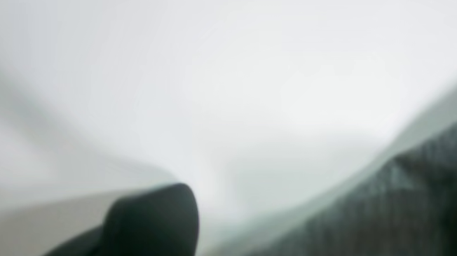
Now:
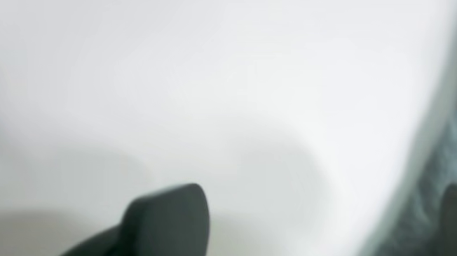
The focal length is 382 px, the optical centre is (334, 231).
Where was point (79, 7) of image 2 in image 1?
out of view
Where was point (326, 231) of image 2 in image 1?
hidden
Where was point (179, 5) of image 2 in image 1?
out of view
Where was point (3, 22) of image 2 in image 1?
out of view
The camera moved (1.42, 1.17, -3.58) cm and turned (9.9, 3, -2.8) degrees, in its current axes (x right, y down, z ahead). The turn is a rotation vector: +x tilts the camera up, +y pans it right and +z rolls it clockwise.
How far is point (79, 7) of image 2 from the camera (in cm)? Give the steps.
In image 1: out of view, so can't triangulate
Depth ≈ 15.7 cm
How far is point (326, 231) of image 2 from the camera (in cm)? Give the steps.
In image 1: hidden, so can't triangulate
Depth ≈ 16.0 cm
